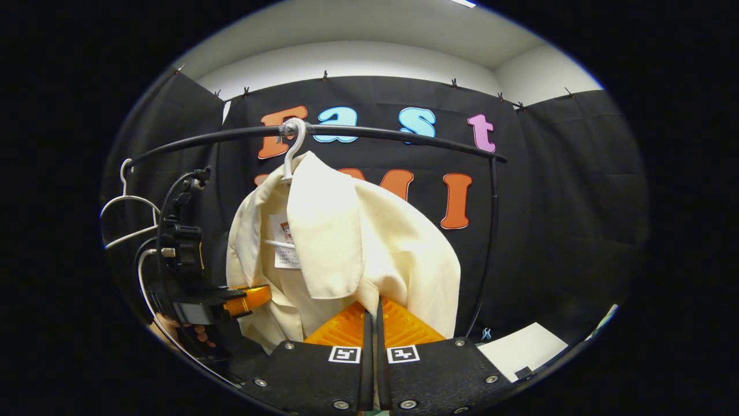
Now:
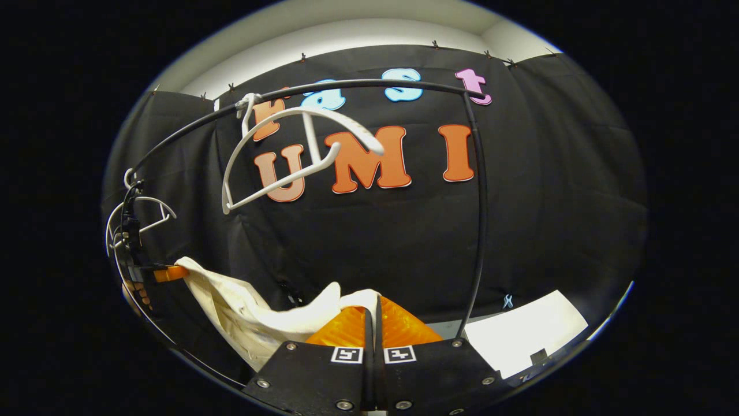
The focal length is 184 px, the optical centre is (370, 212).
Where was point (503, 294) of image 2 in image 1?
[482, 327]
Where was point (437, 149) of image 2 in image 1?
[439, 197]
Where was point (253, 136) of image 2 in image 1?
[258, 153]
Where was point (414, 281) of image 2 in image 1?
hidden
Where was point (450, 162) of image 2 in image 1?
[449, 210]
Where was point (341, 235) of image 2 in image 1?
hidden
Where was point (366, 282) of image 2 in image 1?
hidden
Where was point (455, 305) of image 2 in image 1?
hidden
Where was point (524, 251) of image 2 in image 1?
[505, 291]
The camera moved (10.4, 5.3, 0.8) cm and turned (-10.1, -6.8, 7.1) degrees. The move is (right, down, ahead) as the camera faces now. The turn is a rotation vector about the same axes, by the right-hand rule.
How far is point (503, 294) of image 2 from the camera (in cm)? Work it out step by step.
Match in image 1: (482, 327)
Lens distortion: too large to triangulate
Estimated depth ≈ 106.3 cm
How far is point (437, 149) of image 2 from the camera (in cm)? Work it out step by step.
Match in image 1: (439, 197)
Lens distortion: too large to triangulate
Estimated depth ≈ 78.8 cm
